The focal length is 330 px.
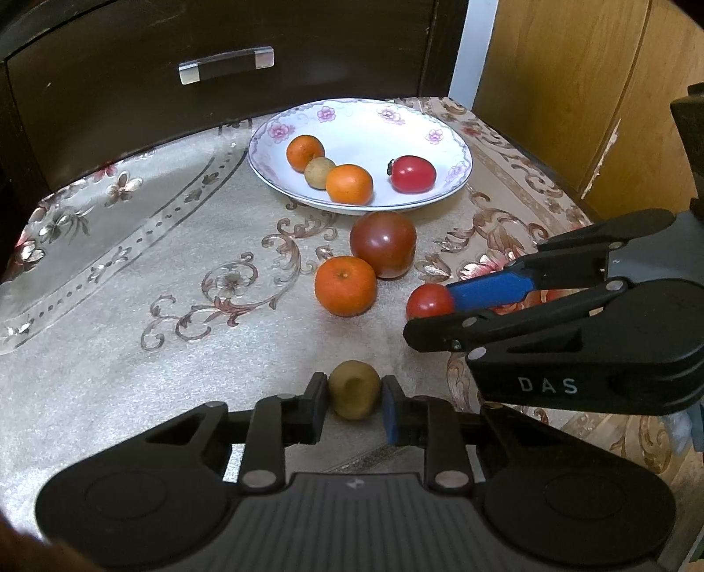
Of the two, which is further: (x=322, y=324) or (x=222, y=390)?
(x=322, y=324)

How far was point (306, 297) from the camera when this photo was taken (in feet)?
0.658

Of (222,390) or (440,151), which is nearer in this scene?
(222,390)

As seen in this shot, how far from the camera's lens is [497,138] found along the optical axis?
33.8cm

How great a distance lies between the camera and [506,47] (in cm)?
60.4

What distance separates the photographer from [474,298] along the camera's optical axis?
0.180 meters

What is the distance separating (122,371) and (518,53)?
99.4cm

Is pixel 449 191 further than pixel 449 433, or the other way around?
pixel 449 191

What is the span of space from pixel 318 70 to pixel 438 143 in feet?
0.496

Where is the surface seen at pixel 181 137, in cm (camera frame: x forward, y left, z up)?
(27.5, 18.1, 17.5)

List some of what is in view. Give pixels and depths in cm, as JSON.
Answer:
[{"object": "large dark tomato", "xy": [383, 244], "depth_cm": 18.6}, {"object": "wooden door", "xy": [572, 88], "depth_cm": 50.0}, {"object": "red tomato", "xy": [414, 174], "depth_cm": 23.1}, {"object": "brown kiwi", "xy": [354, 390], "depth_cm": 14.7}, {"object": "white floral bowl", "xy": [458, 145], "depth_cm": 25.4}, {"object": "metal handle", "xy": [227, 64], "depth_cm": 22.4}]

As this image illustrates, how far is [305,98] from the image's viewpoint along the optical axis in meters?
0.301

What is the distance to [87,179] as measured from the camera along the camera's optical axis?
24.0 cm

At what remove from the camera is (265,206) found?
24.4 cm

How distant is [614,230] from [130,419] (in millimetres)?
279

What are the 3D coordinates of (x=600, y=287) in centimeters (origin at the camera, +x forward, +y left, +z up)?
(9.3, -8.8, 0.6)

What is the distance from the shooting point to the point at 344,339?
18.7cm

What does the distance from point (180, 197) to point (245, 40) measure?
16.6 centimetres
